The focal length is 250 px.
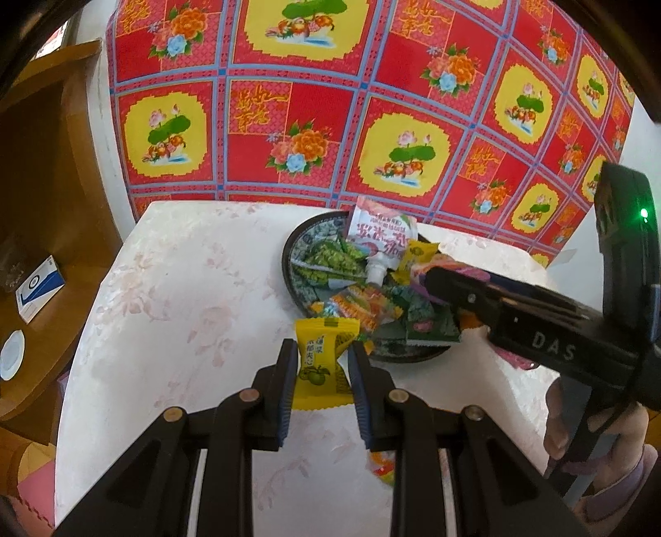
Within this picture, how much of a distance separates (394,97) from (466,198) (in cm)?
18.7

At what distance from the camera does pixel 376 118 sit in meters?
0.234

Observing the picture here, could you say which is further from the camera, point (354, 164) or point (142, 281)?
point (354, 164)

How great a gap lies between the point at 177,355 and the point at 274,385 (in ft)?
0.357

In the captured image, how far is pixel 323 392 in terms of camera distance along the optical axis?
0.354 feet

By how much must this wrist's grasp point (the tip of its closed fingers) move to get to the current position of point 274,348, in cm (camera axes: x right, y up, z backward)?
(-3.2, -1.3, -4.3)

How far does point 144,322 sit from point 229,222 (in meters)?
0.135

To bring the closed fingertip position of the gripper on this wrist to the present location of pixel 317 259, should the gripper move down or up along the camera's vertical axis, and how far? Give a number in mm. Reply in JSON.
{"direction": "up", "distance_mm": 51}

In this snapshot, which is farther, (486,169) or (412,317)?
(486,169)

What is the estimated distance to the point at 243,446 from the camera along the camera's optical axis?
0.057 m

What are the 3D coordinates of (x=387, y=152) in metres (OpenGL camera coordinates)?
(0.079, 0.152, -0.267)

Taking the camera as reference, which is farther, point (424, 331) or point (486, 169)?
point (486, 169)

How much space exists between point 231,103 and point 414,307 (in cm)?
26.7

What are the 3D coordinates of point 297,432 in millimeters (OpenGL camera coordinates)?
(-14, -94, -138)

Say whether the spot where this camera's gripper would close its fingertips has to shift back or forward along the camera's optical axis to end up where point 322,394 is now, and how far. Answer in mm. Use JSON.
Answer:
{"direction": "back", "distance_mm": 23}

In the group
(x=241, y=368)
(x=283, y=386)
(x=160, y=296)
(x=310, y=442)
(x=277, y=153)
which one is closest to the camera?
(x=283, y=386)

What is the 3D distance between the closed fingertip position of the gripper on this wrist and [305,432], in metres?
0.061

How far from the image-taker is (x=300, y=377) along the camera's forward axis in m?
0.110

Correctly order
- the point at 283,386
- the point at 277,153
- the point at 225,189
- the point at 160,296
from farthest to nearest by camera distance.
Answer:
the point at 225,189 → the point at 277,153 → the point at 160,296 → the point at 283,386

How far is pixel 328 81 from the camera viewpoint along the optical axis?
20.0 centimetres

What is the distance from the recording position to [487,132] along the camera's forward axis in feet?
0.769

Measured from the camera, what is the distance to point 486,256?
1.004 feet

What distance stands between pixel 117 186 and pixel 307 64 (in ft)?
0.962

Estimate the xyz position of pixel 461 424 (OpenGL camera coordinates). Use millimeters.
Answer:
(44, -45, -62)

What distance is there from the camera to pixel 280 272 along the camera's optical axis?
0.721 ft

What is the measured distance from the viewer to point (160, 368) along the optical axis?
0.470 feet

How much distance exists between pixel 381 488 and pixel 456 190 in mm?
357
